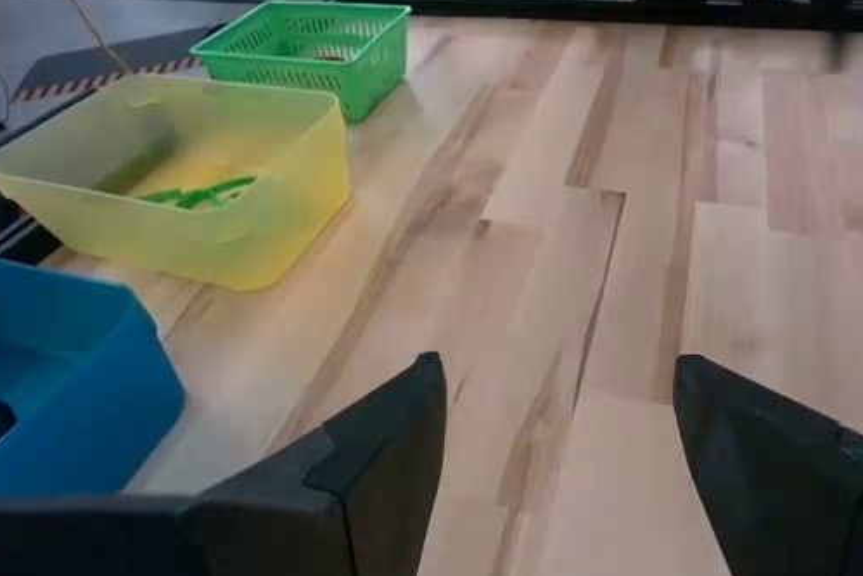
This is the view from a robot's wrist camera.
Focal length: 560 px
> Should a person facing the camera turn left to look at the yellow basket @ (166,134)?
no
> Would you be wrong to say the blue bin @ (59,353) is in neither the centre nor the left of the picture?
yes
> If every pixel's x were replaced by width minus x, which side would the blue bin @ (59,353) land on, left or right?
right
